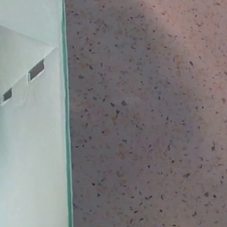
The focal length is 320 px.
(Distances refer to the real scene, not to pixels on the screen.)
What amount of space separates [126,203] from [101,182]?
0.93 inches

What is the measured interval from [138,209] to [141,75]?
0.104m

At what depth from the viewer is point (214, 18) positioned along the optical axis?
0.294 m

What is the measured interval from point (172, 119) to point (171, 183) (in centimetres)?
4.9

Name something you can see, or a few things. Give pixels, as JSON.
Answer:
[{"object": "box", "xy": [22, 182]}]

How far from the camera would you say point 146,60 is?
264 millimetres

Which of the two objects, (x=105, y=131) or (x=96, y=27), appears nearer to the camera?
(x=105, y=131)

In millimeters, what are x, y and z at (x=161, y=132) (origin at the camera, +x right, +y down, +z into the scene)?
(36, 15, 249)

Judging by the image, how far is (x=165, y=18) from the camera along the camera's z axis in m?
0.281

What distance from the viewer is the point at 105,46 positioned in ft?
0.845

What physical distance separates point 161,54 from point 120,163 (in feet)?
0.322

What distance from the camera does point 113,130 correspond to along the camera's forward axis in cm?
23.9

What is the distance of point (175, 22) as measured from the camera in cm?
28.2

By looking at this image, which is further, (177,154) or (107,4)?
(107,4)

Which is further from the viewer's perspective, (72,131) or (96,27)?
(96,27)

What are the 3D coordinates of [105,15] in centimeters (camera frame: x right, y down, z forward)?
(-0.8, -8.0, 26.6)

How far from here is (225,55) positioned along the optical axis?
286 millimetres

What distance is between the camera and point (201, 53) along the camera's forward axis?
0.280m
